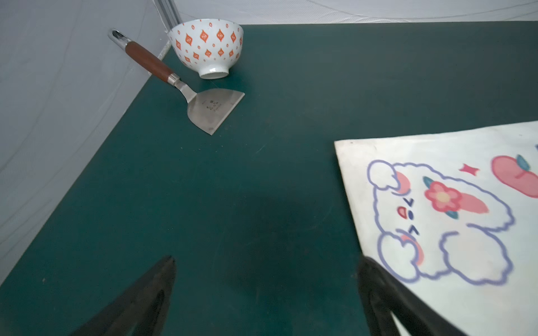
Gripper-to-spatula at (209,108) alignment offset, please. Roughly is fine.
left: 9 cm and up: 2 cm
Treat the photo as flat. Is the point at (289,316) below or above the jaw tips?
below
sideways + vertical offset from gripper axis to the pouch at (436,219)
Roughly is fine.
right: 16 cm and down: 4 cm
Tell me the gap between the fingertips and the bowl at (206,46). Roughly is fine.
28 cm
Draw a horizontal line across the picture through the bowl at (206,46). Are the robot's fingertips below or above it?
below
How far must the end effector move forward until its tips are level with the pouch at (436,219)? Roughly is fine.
8 cm
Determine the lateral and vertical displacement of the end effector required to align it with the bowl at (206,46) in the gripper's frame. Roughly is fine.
left: 9 cm and up: 11 cm
